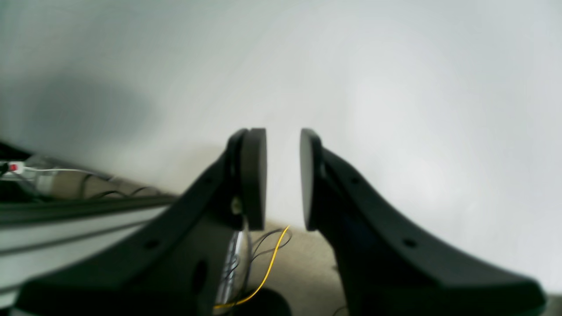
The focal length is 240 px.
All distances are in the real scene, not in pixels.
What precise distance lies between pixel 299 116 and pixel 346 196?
0.384 feet

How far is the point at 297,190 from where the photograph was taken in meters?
0.178

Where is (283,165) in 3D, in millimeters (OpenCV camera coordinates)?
(1, 5, 178)

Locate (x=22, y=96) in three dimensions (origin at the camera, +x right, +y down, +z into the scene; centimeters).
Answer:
(-20.6, -4.9, 18.8)

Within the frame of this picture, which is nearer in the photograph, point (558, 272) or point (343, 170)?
point (343, 170)

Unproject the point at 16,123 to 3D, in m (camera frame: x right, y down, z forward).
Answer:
(-0.209, -0.027, 0.186)

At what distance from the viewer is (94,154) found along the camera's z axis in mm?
183

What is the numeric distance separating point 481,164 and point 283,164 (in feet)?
0.478

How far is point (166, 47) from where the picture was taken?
7.51 inches

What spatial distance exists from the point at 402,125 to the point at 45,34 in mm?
293

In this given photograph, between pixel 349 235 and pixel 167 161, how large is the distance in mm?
152

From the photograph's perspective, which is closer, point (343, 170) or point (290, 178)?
point (343, 170)

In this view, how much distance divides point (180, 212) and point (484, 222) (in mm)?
206

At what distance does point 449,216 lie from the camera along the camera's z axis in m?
0.173

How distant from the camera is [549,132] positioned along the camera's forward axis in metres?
0.177

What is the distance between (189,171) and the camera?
0.593 ft

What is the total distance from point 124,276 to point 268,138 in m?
0.144

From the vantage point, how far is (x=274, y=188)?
178 mm

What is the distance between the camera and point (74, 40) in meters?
0.191

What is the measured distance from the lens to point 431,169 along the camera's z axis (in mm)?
174
